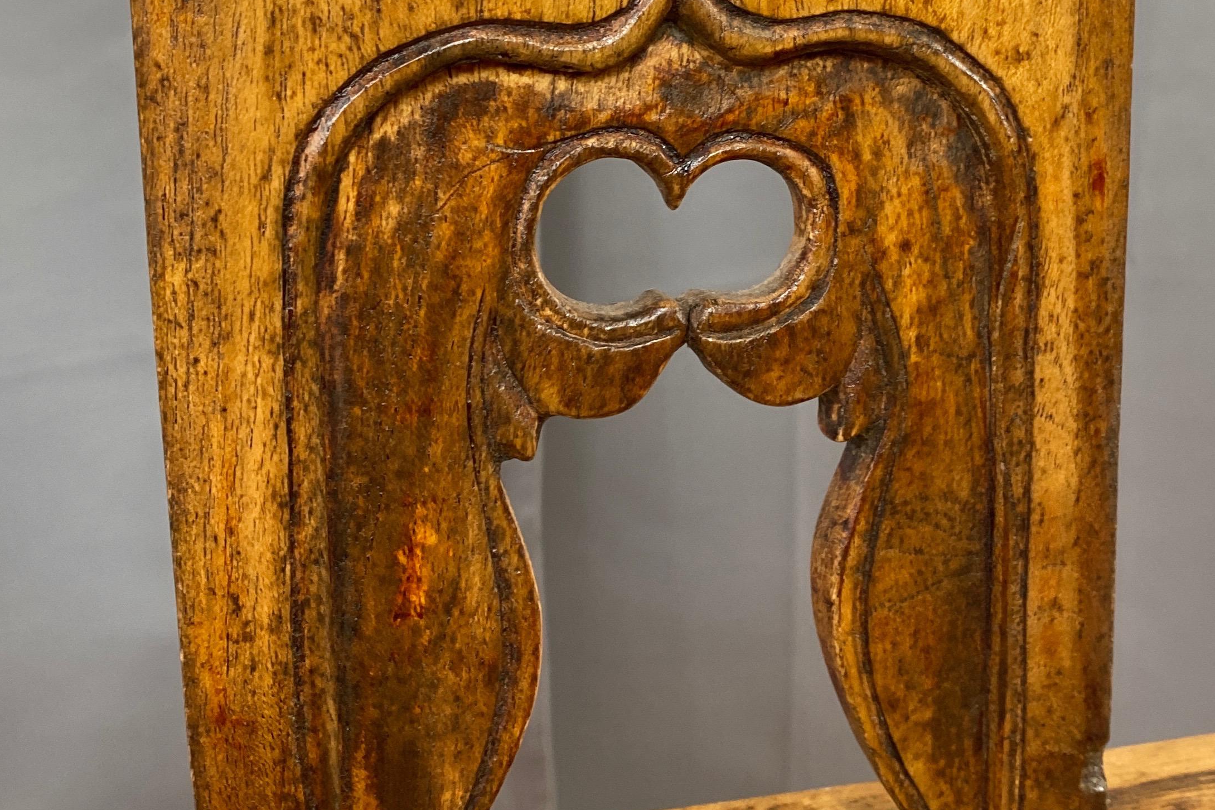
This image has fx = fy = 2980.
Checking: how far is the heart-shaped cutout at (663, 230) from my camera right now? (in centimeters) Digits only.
49.7
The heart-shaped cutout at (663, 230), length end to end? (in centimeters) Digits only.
4.3
